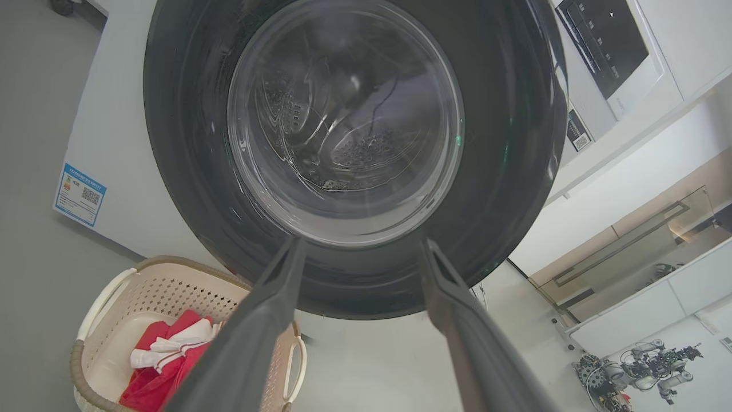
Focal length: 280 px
Camera-to-point column 66, row 257 range?
1: 425 mm
2: 94 mm
3: 200 mm
4: 44 mm

1

Depth of point column 361, row 63 from the viewer?
1: 173 mm
2: 355 mm
3: 84 mm

2

Measure point column 193, row 18 to point column 361, row 63, straight line.
1: 191 mm
2: 353 mm
3: 104 mm
4: 652 mm

1

Give me the range from the camera to point column 193, row 18.
1: 1372 mm
2: 487 mm
3: 290 mm
4: 818 mm

3

Please identify which of point column 442, row 352 and point column 226, row 84 is nearest the camera.
1: point column 226, row 84
2: point column 442, row 352

1

Need depth of point column 111, row 372 from the camera.
1: 365 mm
2: 193 mm

1

